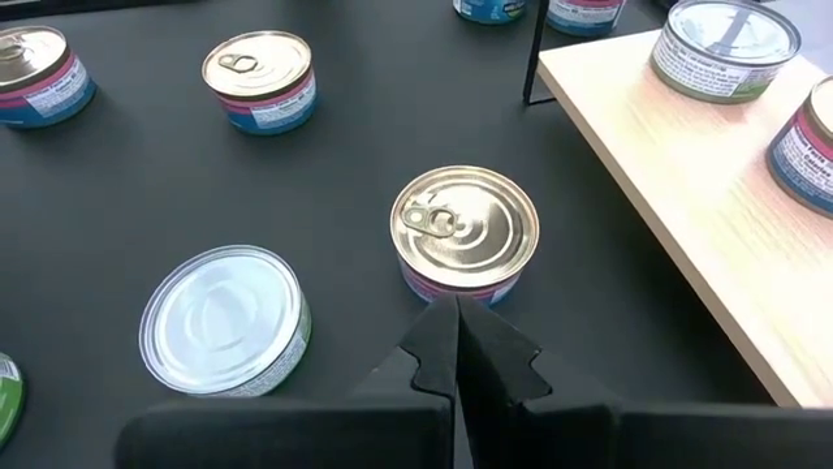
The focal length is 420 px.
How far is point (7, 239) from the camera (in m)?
0.295
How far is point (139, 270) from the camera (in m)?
0.279
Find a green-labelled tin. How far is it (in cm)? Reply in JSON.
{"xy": [726, 44], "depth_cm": 28.3}
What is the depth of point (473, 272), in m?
0.228
